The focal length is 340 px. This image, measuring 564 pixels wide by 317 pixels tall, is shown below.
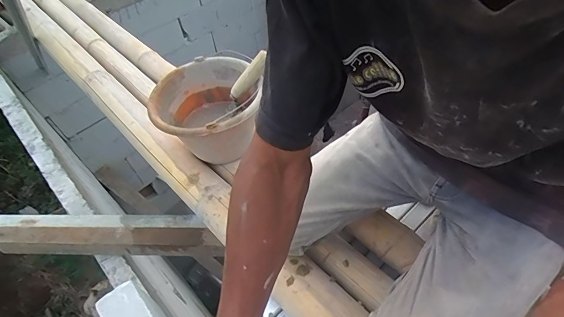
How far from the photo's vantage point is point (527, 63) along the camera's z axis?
0.661 ft

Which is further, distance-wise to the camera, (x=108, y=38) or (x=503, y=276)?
(x=108, y=38)

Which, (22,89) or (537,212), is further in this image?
(22,89)

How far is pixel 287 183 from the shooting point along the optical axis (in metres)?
0.347

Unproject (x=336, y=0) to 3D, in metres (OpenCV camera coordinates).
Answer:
(0.040, -0.116, 0.252)

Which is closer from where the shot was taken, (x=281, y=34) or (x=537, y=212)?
(x=281, y=34)

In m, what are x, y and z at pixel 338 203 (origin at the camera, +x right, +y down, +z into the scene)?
(0.096, 0.077, 0.583)

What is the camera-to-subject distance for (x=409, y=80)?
11.82 inches

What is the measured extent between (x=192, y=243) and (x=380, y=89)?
2.275ft

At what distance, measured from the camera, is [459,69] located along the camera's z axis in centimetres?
23.1

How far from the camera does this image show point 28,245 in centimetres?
92.0

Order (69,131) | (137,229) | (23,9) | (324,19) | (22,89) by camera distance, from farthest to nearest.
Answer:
(69,131)
(22,89)
(23,9)
(137,229)
(324,19)

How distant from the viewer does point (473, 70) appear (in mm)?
225

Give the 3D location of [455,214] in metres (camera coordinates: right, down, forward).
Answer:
(0.244, 0.079, 0.484)

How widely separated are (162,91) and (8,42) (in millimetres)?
1616

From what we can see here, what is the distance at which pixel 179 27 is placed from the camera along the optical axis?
258.3 centimetres

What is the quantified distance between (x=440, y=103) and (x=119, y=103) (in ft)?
3.064

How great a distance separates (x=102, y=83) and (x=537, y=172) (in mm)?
1143

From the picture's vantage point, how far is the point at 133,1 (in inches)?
90.83

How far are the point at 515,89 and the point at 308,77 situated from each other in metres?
0.148

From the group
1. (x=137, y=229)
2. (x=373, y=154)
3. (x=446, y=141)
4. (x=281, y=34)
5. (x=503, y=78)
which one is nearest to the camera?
(x=503, y=78)

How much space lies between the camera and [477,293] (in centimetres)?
43.1
